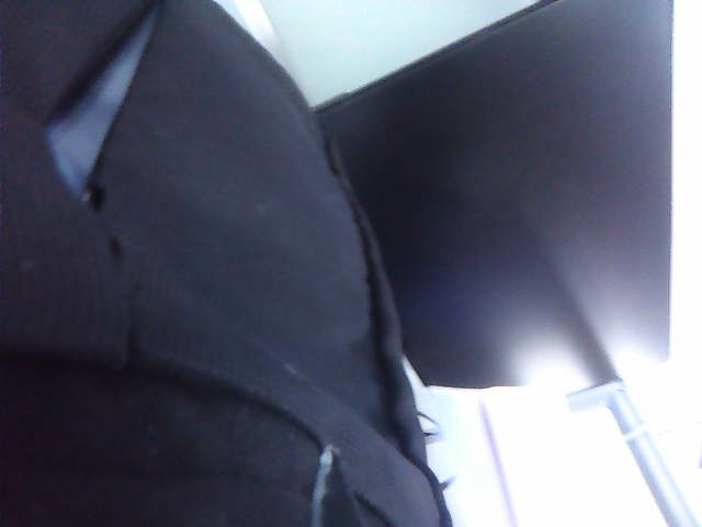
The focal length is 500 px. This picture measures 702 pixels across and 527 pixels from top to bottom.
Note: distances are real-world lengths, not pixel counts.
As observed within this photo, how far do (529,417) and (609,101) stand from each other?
2.191 feet

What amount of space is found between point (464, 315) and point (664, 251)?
0.22 meters

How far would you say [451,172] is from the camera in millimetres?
444

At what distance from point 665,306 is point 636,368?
0.456 ft

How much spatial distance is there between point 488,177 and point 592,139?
90mm

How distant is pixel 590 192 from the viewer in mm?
467

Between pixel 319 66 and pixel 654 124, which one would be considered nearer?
pixel 654 124

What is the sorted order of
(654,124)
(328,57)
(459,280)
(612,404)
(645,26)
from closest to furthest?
(645,26)
(654,124)
(328,57)
(459,280)
(612,404)

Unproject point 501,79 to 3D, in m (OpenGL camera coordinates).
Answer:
(0.109, 0.143, -0.385)

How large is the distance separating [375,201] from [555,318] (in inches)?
11.51

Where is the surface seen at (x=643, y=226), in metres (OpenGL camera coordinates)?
(0.285, 0.038, -0.504)

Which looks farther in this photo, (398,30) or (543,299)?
(543,299)

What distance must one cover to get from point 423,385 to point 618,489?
1.261ft

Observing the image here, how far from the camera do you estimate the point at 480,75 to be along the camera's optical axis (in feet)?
1.25

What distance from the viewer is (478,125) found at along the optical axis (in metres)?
0.41

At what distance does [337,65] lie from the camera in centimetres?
46.9

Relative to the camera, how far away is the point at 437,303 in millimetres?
571

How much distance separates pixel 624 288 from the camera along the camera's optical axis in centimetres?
57.3

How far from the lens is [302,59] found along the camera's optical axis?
1.561 ft

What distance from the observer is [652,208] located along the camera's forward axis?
486 millimetres

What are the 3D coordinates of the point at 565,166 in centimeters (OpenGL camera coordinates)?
(18.2, 8.8, -44.5)

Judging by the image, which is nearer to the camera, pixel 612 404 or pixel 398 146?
pixel 398 146

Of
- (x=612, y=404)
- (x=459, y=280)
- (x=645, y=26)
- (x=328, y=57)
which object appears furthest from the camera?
(x=612, y=404)
